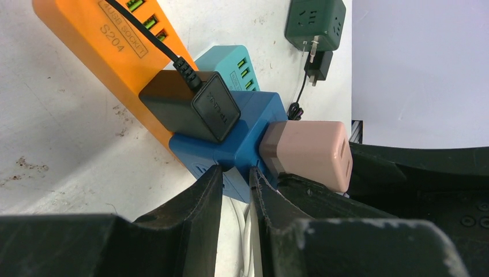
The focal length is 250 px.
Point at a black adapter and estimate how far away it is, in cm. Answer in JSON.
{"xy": [199, 115], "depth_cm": 12.6}
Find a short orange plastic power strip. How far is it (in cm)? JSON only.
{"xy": [109, 45], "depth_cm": 13.1}
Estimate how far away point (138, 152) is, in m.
0.19
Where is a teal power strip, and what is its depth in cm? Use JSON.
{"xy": [226, 60], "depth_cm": 20.3}
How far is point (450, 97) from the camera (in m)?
0.56
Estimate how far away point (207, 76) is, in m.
0.13
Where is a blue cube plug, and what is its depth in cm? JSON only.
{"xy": [234, 154], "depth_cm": 13.3}
